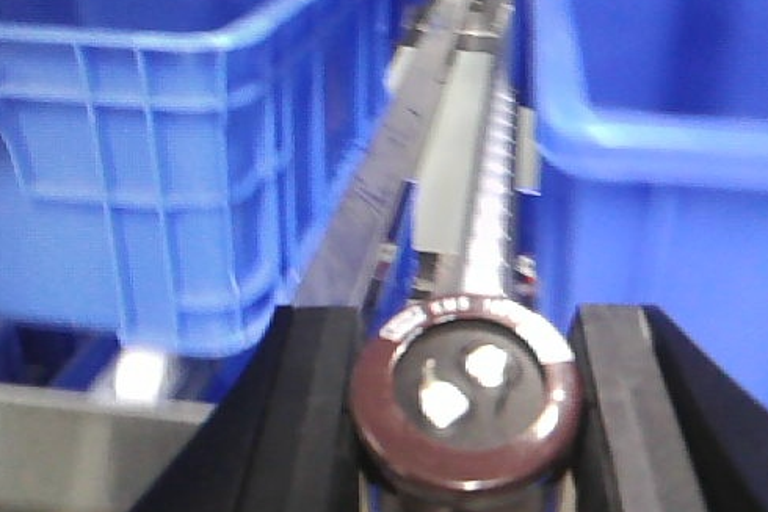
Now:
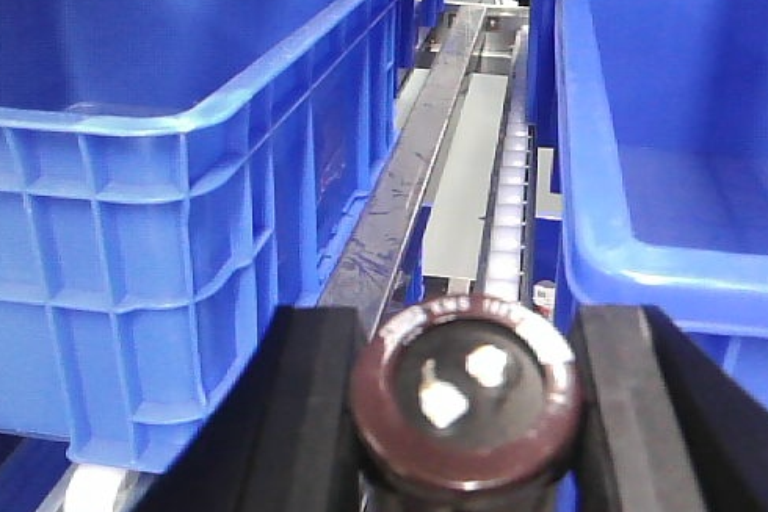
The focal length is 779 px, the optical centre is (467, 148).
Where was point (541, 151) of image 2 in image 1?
[523, 111]
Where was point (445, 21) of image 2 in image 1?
[432, 2]
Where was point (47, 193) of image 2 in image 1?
[108, 103]
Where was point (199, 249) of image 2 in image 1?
[233, 157]
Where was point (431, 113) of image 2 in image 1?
[423, 77]
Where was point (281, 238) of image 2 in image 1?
[296, 165]
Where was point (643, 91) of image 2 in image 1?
[615, 54]
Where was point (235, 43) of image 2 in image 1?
[238, 12]
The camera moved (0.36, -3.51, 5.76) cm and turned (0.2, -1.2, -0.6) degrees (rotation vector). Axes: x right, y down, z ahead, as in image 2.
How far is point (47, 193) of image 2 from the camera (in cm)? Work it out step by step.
Same point in image 1: (108, 103)
Lens distortion: small
Corrected for the turn = (108, 103) rotated by (-0.2, 1.2, 0.6) degrees = (128, 102)
Parallax in y = 102 − 193 = -91 px
Pixels from centre = 102 − 148 = -46 px
Depth = (focal length × move down − pixels from centre × move ahead) ÷ parallax = (779 × (-3.51) − (-46) × 5.76) ÷ (-91) = (-2734.29 − (-264.96)) ÷ (-91) = -2469.33 ÷ (-91) = 27.1 cm
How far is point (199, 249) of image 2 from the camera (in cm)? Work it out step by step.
Same point in image 1: (233, 157)
Lens distortion: small
Corrected for the turn = (233, 157) rotated by (-0.2, 1.2, 0.6) degrees = (251, 157)
Parallax in y = 157 − 249 = -92 px
Pixels from centre = 157 − 148 = 9 px
Depth = (focal length × move down − pixels from centre × move ahead) ÷ parallax = (779 × (-3.51) − 9 × 5.76) ÷ (-92) = (-2734.29 − 51.84) ÷ (-92) = -2786.13 ÷ (-92) = 30.3 cm
